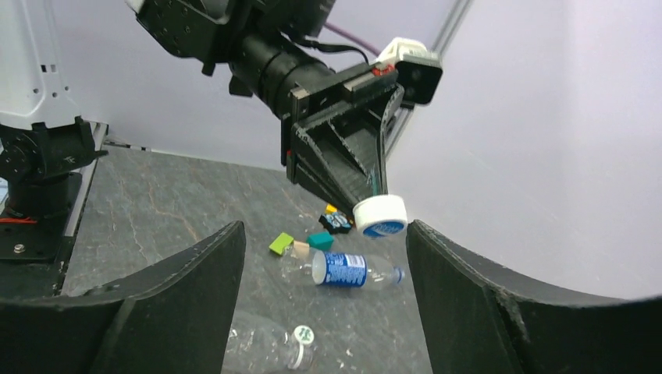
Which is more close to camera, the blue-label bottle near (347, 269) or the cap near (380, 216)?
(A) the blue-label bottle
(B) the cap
B

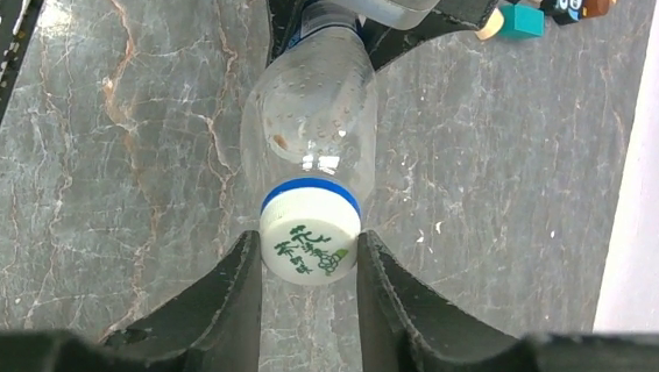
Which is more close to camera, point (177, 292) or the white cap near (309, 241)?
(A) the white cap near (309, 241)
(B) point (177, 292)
A

